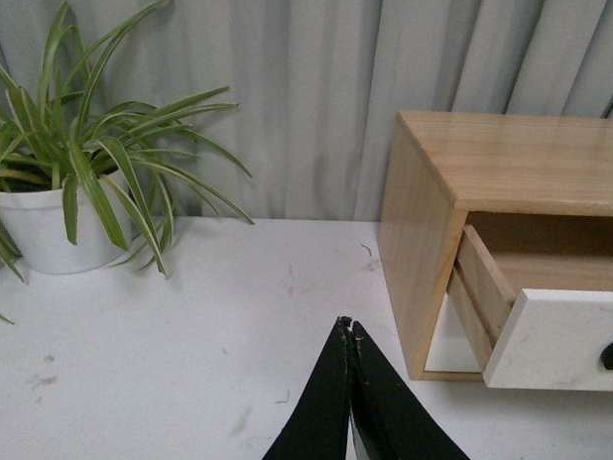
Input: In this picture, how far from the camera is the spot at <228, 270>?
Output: 0.558 m
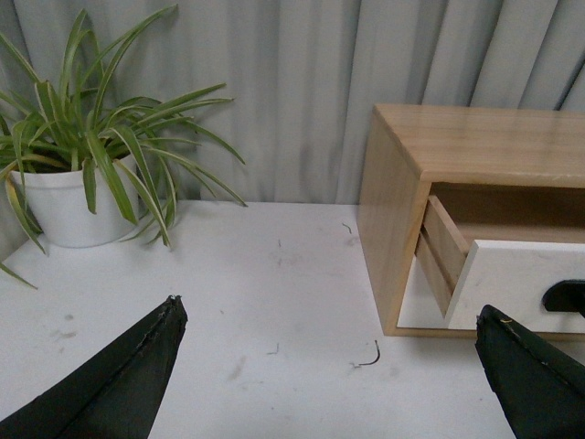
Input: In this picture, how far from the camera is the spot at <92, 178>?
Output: 0.421 m
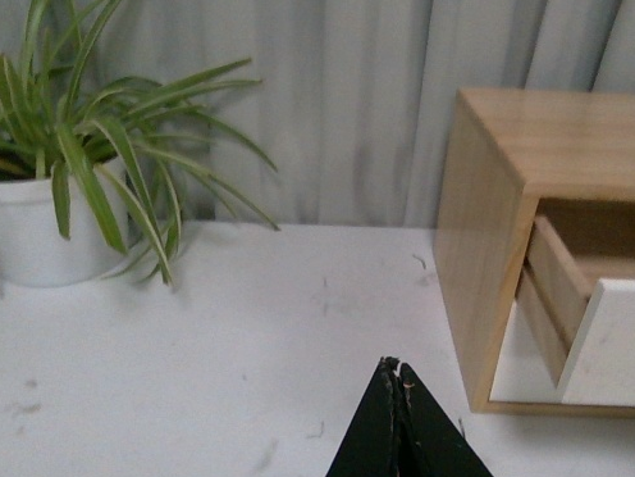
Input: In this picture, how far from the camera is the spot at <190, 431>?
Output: 0.407 m
